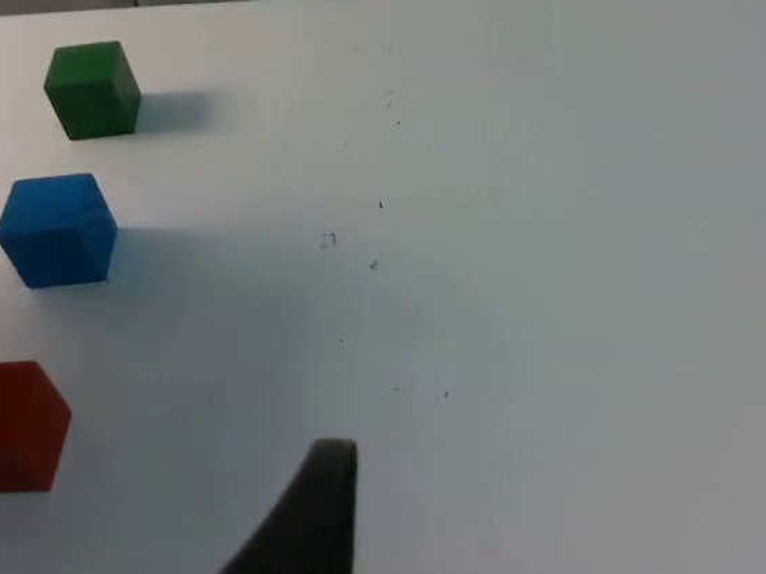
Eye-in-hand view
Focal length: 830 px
The green cube at (91, 86) width?
[a] 0.031 m [b] 0.014 m [c] 0.067 m [d] 0.147 m
Answer: c
the depth at the green cube at (91, 86)?
[a] 1.185 m [b] 0.606 m [c] 0.310 m [d] 0.158 m
Answer: b
Estimate the camera's range to the blue cube at (56, 228).
[a] 0.349 m [b] 0.503 m [c] 0.242 m
Answer: b
